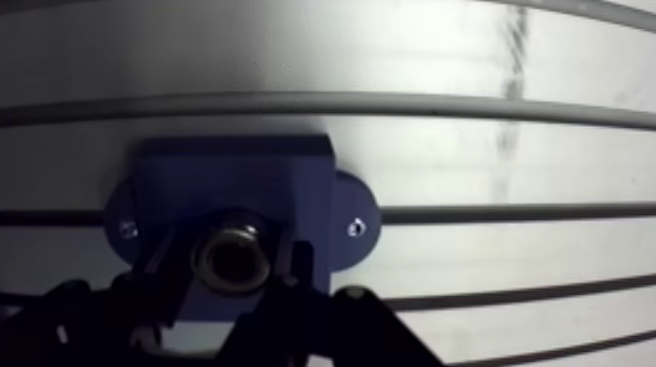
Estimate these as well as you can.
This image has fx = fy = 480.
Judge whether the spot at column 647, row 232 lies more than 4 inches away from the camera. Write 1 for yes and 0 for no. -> 1
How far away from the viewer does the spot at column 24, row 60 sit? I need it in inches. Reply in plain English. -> Approximately 6.5 inches.
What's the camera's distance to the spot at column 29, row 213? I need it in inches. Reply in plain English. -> Around 7.9 inches.
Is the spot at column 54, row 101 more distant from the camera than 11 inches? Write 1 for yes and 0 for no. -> 0
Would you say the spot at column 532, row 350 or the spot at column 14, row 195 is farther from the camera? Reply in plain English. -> The spot at column 532, row 350 is more distant.
